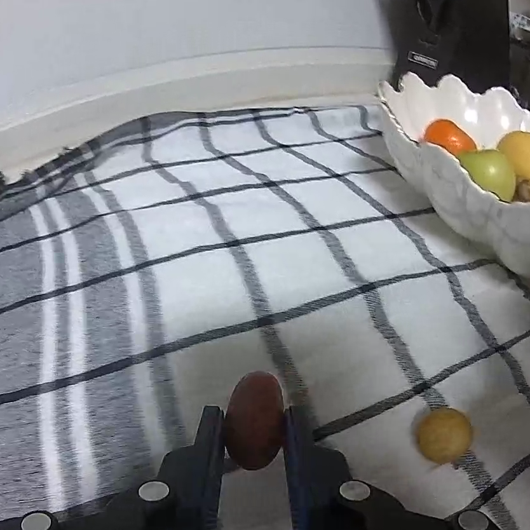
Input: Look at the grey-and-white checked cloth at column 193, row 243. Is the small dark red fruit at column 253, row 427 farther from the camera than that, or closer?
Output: closer
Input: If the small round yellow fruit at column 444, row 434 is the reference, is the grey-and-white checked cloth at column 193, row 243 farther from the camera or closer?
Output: farther
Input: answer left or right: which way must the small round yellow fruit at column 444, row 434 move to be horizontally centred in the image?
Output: left
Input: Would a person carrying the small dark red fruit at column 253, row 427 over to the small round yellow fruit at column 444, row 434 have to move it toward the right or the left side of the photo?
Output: right
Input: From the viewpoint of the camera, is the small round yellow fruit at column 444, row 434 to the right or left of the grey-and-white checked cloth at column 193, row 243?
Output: right
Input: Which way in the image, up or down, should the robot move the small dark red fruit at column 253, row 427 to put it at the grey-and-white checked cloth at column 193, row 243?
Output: up
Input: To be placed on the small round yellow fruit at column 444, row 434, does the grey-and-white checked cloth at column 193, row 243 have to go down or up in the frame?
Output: down
